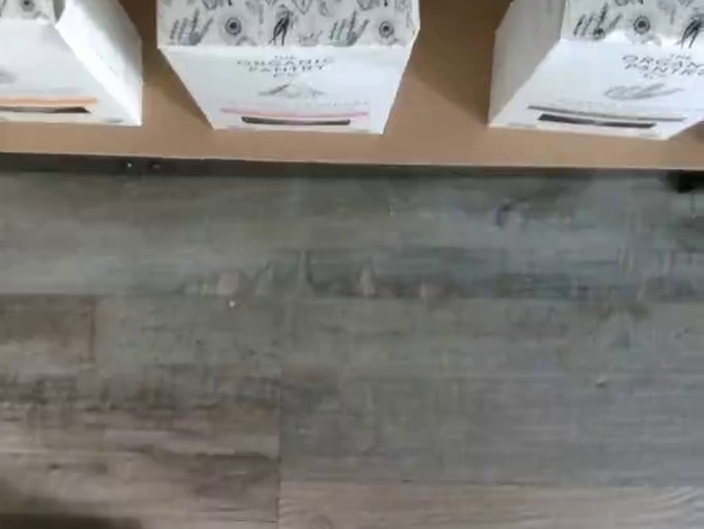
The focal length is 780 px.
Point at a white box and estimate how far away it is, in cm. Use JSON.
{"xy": [306, 56], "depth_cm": 38.0}
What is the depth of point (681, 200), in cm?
60.8
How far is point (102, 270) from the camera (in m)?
0.62
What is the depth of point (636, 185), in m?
0.61
